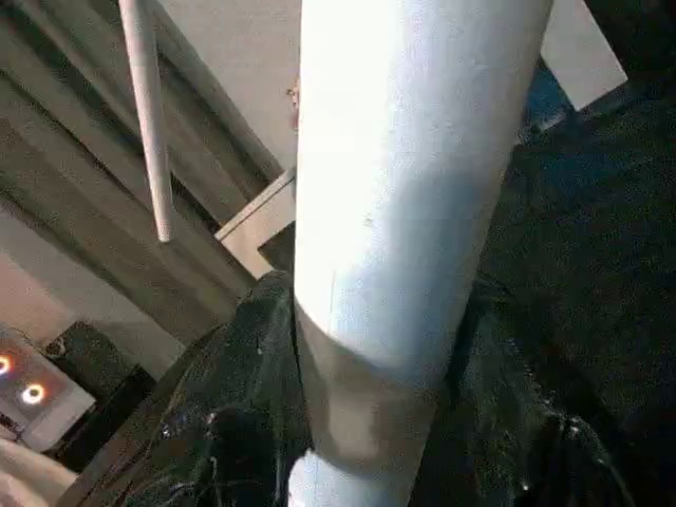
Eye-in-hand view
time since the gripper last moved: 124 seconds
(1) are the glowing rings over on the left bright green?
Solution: no, they're orange-red with white centres
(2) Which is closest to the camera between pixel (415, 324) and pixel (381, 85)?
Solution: pixel (381, 85)
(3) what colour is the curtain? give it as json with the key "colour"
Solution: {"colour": "grey-brown"}
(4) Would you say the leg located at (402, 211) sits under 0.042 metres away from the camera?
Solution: no
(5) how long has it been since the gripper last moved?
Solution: 124 seconds
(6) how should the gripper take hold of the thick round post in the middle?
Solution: close evenly on both sides
